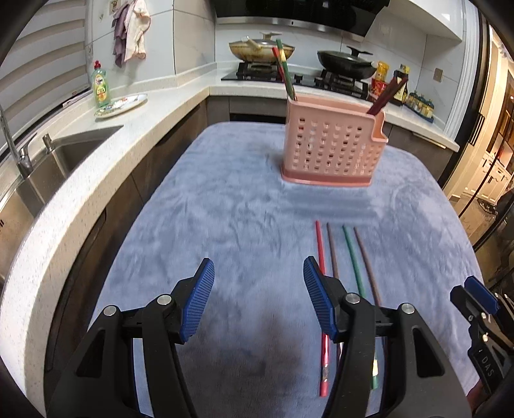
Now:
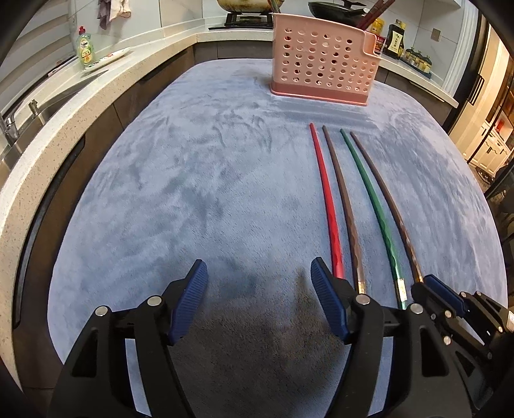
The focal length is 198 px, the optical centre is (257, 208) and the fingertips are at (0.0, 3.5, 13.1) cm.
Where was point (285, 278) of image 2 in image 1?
[287, 363]
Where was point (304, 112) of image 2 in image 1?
[311, 206]
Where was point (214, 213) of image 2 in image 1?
[234, 314]
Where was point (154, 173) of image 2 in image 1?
[179, 269]
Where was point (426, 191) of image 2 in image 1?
[413, 277]
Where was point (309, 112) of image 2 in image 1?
[315, 205]
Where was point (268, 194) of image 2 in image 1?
[277, 299]
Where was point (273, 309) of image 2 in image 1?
[277, 382]
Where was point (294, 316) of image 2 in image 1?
[292, 386]
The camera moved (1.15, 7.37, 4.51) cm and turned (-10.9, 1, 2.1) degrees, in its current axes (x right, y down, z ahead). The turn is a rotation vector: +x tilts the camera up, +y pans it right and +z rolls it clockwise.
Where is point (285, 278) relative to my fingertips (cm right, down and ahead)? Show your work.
Same point in image 1: (287, 363)
Lens distortion: too large to triangulate
Estimated depth ≈ 13.7 cm
Right of the camera ≈ 2.0 cm
Down from the camera ≈ 5.1 cm
From the fingertips = (right, down, depth) − fingertips = (2.0, 5.1, 13.7) − (0.0, 3.5, 13.1) = (2.0, 1.6, 0.6) cm
Between the fingers? maybe
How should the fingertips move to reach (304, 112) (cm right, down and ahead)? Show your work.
Same point in image 1: (311, 206)
Lens distortion: too large to triangulate
Estimated depth ≈ 25.7 cm
Right of the camera ≈ 6.8 cm
Down from the camera ≈ -13.9 cm
From the fingertips = (right, down, depth) − fingertips = (6.8, -13.9, 25.7) − (0.0, 3.5, 13.1) = (6.8, -17.4, 12.6) cm
Between the fingers? no
